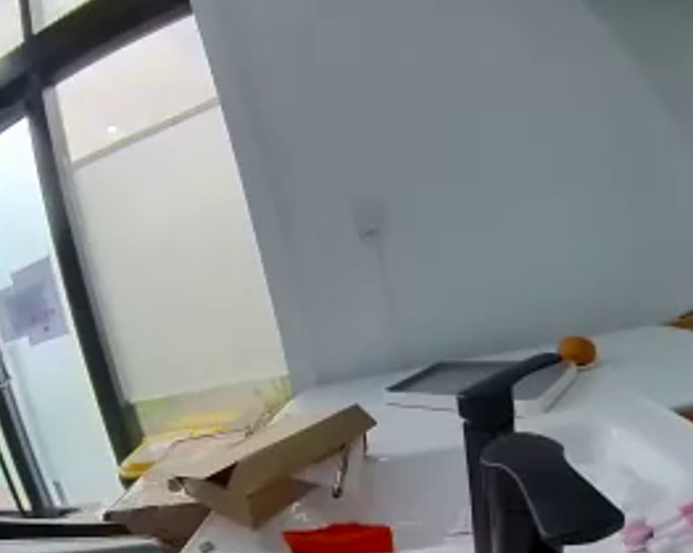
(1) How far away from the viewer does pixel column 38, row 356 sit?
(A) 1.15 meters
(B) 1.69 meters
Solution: (B)
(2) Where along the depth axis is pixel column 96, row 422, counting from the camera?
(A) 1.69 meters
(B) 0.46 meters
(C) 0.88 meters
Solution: (A)
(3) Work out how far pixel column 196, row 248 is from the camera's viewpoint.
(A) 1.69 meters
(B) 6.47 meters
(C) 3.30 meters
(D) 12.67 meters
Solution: (A)
